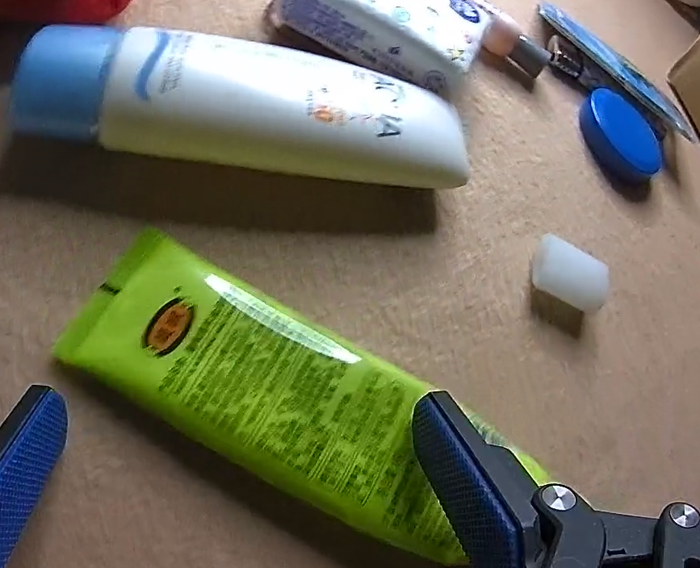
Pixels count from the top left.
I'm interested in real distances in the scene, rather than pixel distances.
Input: How long would a straight line from pixel (102,20) to pixel (569,423) be?
Output: 232 mm
Input: camera to pixel (102,20) distance pls
Output: 154 mm
Input: What is the direct line distance between pixel (426,75) and pixel (410,289)?
Output: 81 mm
Input: I'd like the distance from the camera to pixel (426,75).
Output: 176 mm
Input: Of pixel (569,423) and pixel (30,532), which is a longer way from the camera?
Output: Pixel (569,423)
Input: How far back from the lens is pixel (410,289)?
Output: 165 mm
Input: Depth to pixel (523,256), please.
Output: 185 mm
